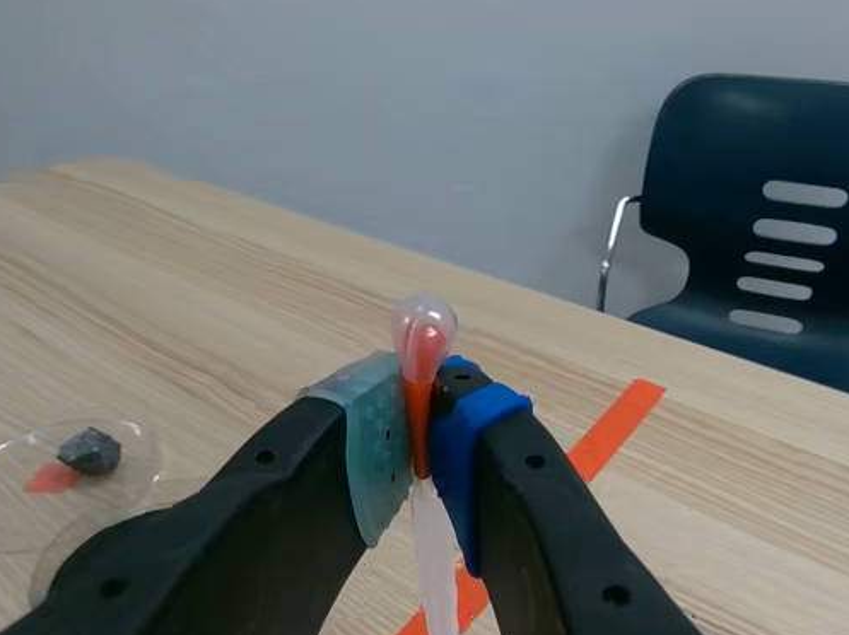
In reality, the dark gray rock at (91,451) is 2.5 centimeters wide.
